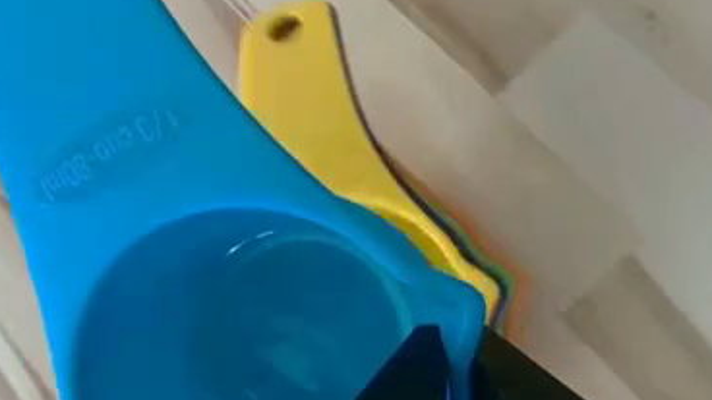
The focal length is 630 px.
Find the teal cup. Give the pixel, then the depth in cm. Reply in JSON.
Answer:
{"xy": [233, 329], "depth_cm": 12.1}

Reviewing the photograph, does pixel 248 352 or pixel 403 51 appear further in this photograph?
pixel 403 51

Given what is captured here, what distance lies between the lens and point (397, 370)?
0.084m

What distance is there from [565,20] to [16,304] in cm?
24.9

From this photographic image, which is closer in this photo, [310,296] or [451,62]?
[310,296]

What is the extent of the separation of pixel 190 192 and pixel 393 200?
0.068 meters

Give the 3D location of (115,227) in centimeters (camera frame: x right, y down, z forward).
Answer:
(-3.8, 0.4, 10.1)

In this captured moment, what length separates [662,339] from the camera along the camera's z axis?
0.626 feet

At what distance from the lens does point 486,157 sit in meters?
0.220

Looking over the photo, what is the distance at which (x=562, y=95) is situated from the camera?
0.215 metres

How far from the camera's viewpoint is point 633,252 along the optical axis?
0.198 m

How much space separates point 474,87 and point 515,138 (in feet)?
0.079

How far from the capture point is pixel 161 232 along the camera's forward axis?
4.05 inches

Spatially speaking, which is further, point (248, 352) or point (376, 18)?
point (376, 18)

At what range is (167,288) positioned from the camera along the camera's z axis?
114mm

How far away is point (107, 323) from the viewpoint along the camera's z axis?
4.21 inches

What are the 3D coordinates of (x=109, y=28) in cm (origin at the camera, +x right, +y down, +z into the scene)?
(-3.8, -2.7, 10.2)

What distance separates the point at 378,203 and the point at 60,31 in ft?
0.268
